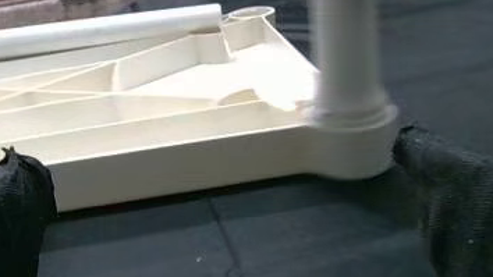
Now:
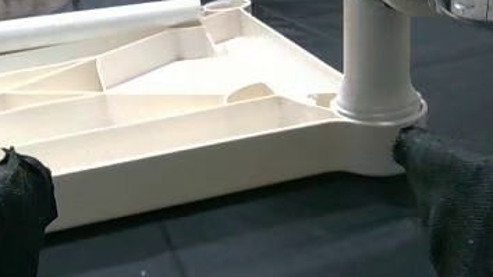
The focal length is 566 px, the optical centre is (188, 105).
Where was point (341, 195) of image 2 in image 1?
[390, 193]
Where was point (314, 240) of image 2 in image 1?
[361, 233]
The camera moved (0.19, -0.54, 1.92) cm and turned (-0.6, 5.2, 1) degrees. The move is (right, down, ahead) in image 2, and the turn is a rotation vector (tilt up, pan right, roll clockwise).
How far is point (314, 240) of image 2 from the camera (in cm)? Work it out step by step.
Same point in image 1: (361, 233)
Lens distortion: small
Without the rotation = (361, 233) rotated by (0.6, -5.2, -1) degrees = (308, 221)
Disparity in y = 221 - 240 = -19 px
Pixels from centre = 221 - 105 = 116 px
Depth = (focal length * move down - pixels from centre * move ahead) / disparity = (566 * (-0.54) - 116 * 1.92) / (-19) = (-305.64 - 222.72) / (-19) = -528.36 / (-19) = 27.8 cm
